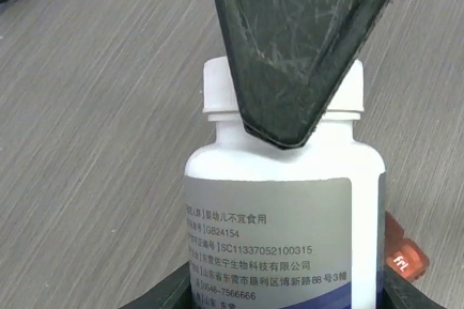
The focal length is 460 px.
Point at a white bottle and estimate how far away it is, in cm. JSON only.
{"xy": [283, 206], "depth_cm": 9.6}
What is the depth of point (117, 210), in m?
0.40
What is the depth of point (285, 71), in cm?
8.6
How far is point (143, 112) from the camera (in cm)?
44.2
